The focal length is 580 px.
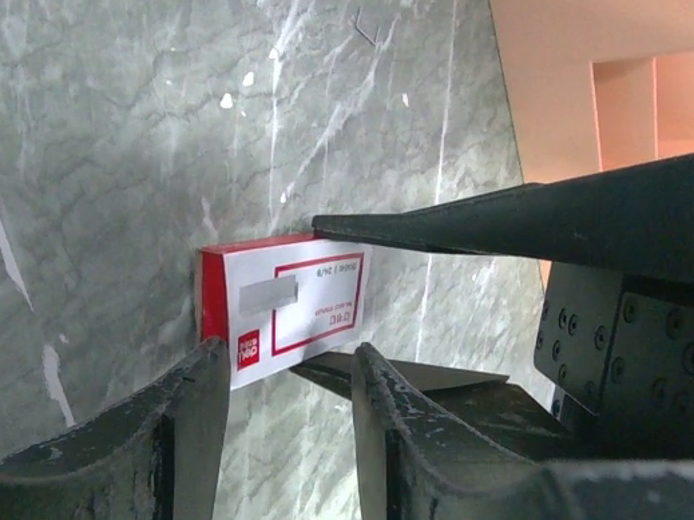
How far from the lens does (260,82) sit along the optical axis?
170mm

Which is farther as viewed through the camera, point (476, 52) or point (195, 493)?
point (476, 52)

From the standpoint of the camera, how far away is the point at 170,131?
0.481 ft

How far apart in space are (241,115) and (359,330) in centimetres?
8.3

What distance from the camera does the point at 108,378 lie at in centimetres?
13.9

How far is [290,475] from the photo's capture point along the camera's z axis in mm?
200

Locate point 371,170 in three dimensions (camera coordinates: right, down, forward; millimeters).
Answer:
(9, -33, 219)

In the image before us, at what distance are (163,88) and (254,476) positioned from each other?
0.122 m

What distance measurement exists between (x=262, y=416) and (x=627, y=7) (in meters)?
0.224

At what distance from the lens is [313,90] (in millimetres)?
189

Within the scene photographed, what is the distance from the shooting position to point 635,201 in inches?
4.41

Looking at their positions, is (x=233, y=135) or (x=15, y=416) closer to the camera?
(x=15, y=416)

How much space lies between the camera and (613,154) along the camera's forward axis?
32.8cm

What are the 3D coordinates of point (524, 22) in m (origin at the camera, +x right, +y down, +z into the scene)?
(0.083, -0.111, 0.280)

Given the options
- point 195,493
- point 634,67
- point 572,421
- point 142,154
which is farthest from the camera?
point 634,67

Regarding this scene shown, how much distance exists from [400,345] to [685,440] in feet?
0.469

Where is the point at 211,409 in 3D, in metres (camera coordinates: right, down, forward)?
(-0.030, 0.033, 0.125)

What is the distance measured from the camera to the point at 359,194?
21.4 cm

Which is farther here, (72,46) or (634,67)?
(634,67)

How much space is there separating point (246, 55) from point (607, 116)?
0.223 m

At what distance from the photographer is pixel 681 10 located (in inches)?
9.52

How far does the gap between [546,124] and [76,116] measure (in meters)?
0.248

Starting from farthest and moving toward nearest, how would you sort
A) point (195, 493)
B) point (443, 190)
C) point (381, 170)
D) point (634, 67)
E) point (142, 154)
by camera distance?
1. point (634, 67)
2. point (443, 190)
3. point (381, 170)
4. point (142, 154)
5. point (195, 493)
